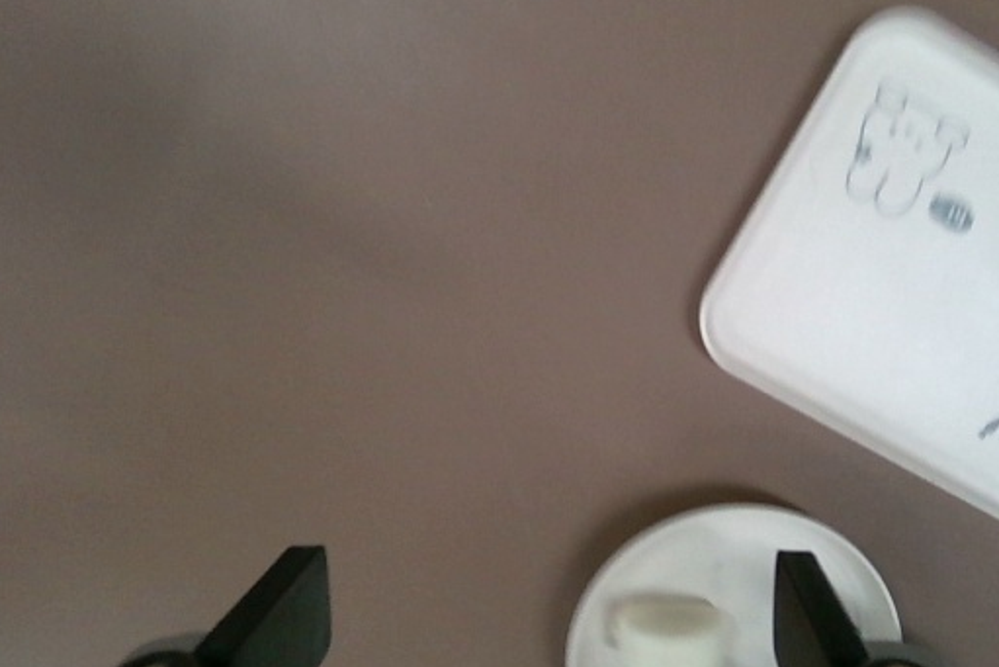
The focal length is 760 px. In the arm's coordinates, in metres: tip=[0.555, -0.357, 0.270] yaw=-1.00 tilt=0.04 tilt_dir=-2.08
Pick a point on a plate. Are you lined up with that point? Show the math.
Plate: pixel (716, 552)
Going straight down, the gripper lands at: (572, 356)
Error right in the image ≈ 0.084 m
Error up in the image ≈ -0.121 m
Image right, in the arm's axes = (cos(yaw), sin(yaw)) = (cos(-1.00), sin(-1.00)) = (0.540, -0.841)
Image up, in the arm's axes = (-sin(yaw), cos(yaw)) = (0.841, 0.540)
Move = error right * image right + error up * image up = 0.084 * (0.540, -0.841) + (-0.121) * (0.841, 0.540) = (-0.056, -0.136) m
Target = tip + move = (0.555, -0.357) + (-0.056, -0.136) = (0.499, -0.493) m
Distance to move = sqrt((-0.056)^2 + (-0.136)^2) = 0.147 m
Lined up (within 0.02 m)? 0.147 >= 0.02, so no
